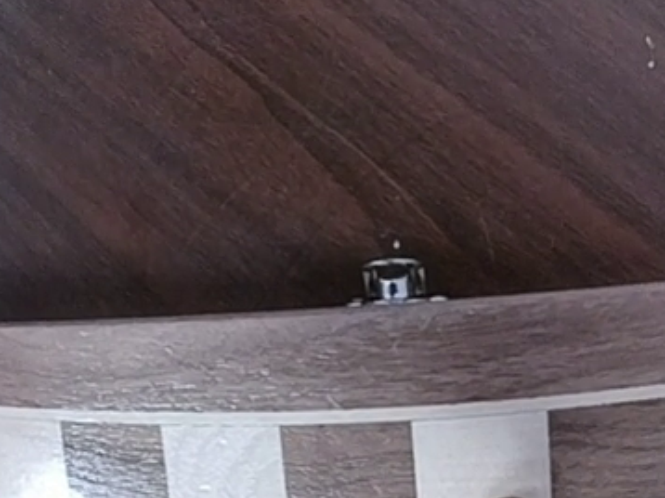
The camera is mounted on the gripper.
Could you estimate how far the spot at pixel (632, 348) is from the camera?
It's about 5.1 inches away.
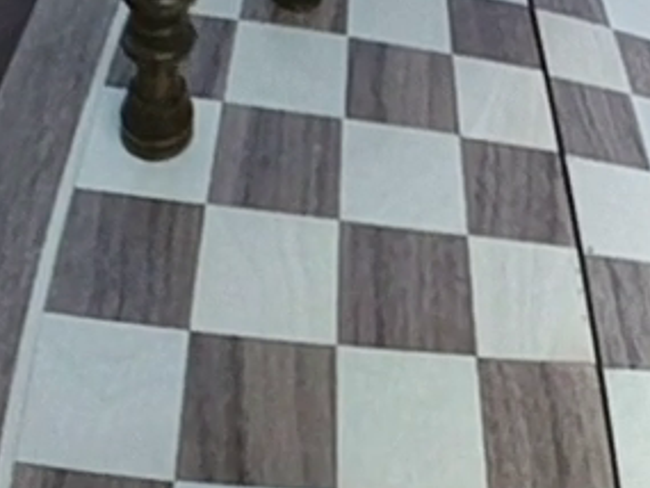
Could you estimate how far the spot at pixel (571, 302) is from the camera?
It's about 6.7 inches away.
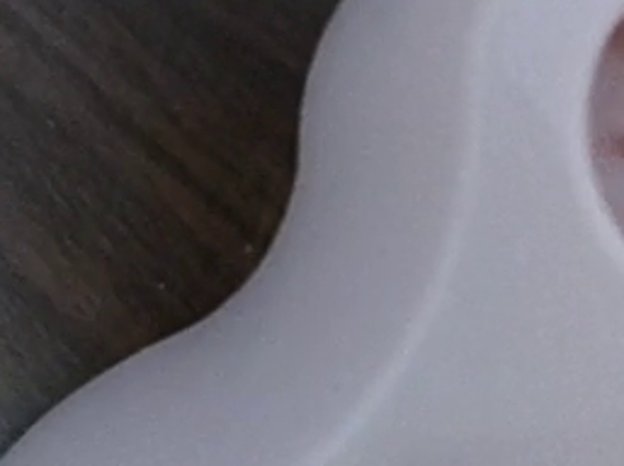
Could you estimate how far the spot at pixel (396, 190) is from the camera?
It's about 3.2 inches away.
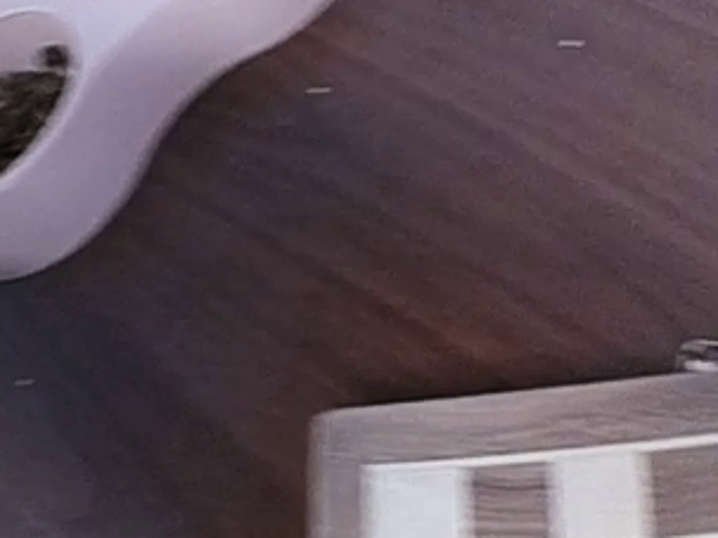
Could you estimate how far the spot at pixel (489, 223) is from the camera?
It's about 13.2 inches away.
